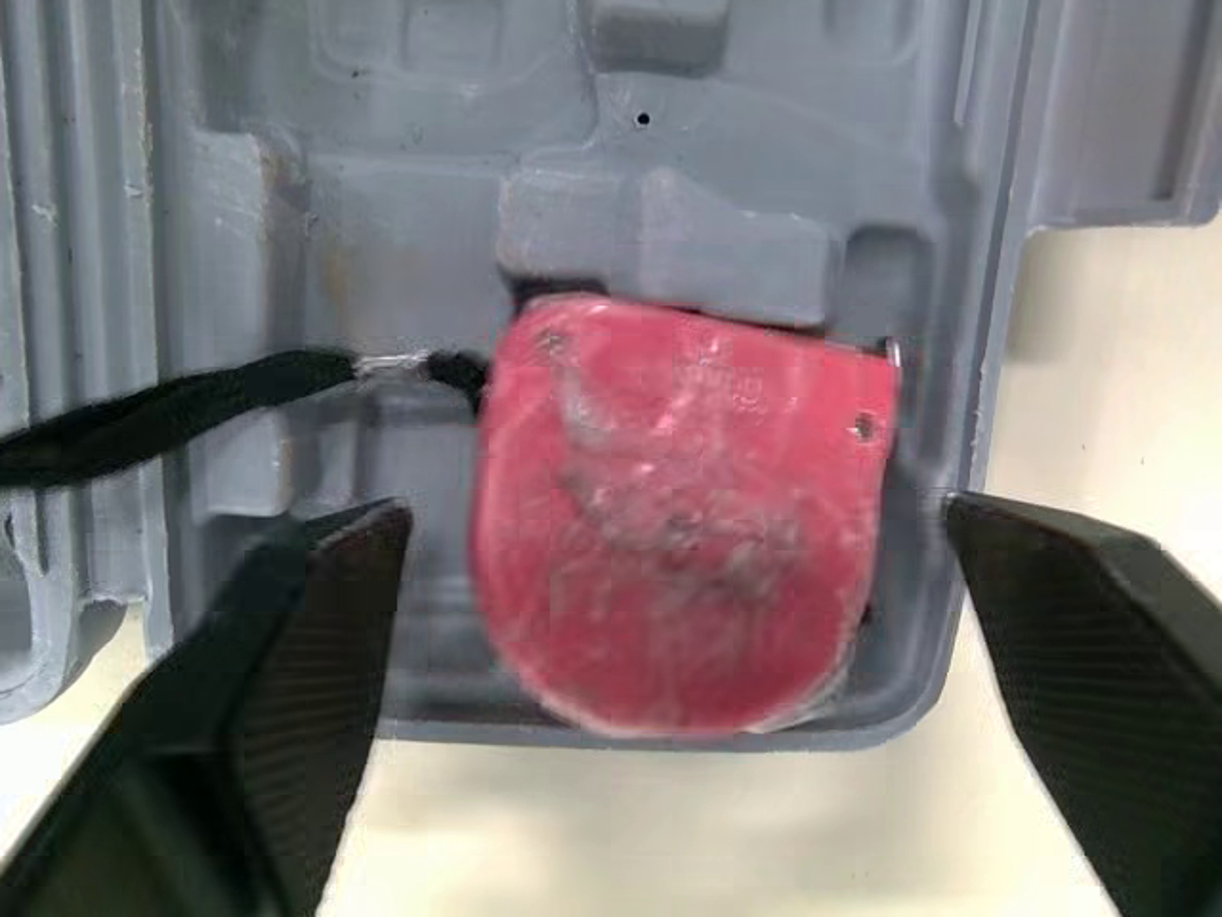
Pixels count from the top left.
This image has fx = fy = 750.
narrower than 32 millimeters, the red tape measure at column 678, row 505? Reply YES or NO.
NO
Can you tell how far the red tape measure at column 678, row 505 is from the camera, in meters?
0.096 meters
